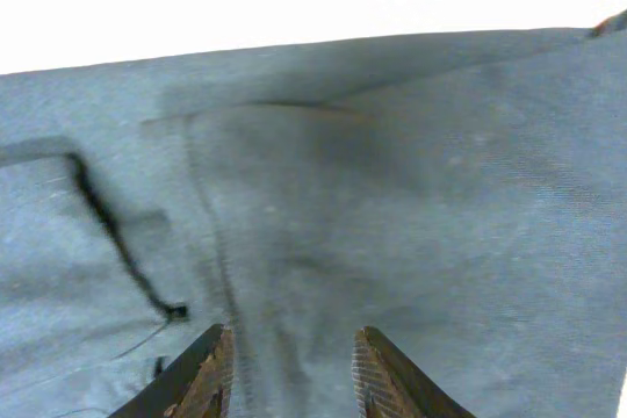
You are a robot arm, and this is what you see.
the dark fabric at pixel column 322, row 189 left/right from fingers (mm): right by 13
the dark fabric at pixel column 322, row 189 ahead of fingertips along the gripper's axis (mm): 84
